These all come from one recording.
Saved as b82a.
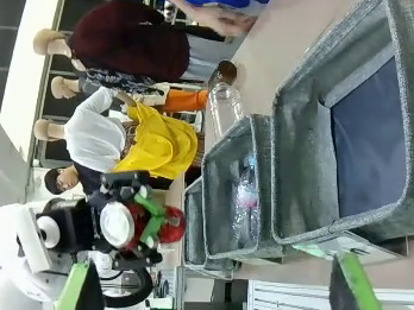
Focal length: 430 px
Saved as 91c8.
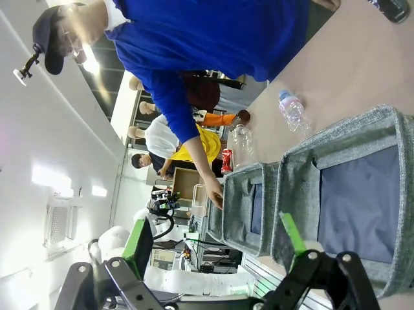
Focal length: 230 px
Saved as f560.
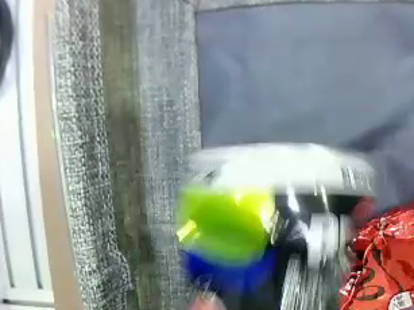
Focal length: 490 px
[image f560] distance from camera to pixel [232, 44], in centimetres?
22.4
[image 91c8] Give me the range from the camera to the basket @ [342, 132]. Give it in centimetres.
29.3
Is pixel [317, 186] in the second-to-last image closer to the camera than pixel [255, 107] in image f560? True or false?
False.
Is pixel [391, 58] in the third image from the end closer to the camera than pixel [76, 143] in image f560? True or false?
False.
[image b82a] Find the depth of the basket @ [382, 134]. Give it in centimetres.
47.3
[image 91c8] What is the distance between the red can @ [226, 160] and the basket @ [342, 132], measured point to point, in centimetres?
84.8
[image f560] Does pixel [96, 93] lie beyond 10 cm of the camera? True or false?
True.
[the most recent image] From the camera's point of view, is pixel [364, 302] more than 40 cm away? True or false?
False.
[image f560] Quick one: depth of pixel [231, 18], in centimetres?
22.2
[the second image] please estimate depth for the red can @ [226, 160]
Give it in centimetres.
113.4
